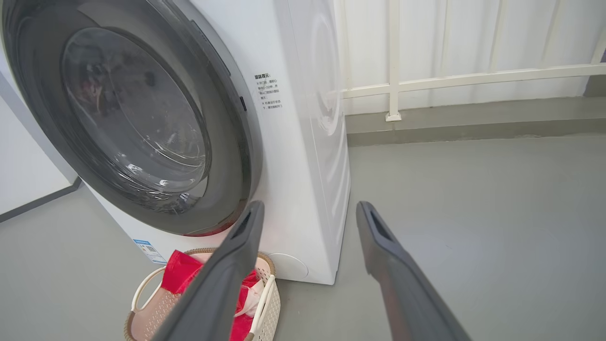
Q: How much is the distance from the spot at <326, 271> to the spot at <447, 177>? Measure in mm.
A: It comes to 650 mm.
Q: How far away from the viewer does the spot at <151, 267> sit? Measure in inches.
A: Depth: 31.5 in.
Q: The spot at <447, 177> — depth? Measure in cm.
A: It's roughly 88.6 cm from the lens.
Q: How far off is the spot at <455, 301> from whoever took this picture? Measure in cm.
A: Looks like 52.1 cm.
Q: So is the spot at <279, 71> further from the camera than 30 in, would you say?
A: no
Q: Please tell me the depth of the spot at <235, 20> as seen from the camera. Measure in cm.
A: About 28.4 cm.
